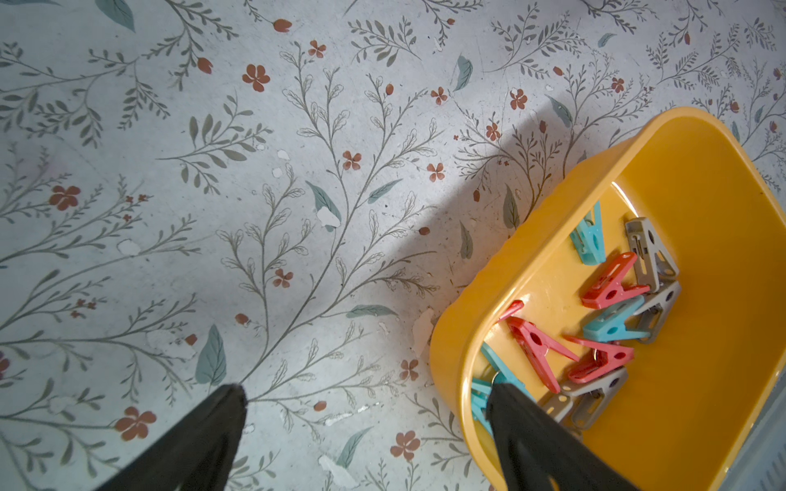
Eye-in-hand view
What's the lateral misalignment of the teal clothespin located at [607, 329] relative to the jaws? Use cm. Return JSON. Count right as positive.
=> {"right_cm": 16.9}
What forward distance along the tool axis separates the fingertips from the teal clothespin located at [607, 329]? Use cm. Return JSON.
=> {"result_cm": 9.3}
